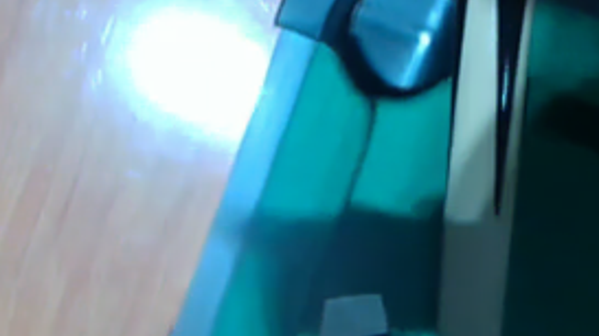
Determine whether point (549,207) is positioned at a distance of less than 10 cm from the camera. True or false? False
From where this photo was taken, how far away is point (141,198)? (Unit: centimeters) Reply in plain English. 31.1 cm.
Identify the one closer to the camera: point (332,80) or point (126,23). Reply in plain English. Point (332,80), by the look of it.
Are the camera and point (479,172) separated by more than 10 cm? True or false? True
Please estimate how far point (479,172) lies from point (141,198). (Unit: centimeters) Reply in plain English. Roughly 12.8 cm.
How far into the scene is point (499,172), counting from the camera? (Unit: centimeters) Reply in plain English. Roughly 22.0 cm.
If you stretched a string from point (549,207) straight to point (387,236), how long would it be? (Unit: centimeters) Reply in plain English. It comes to 4.2 cm.
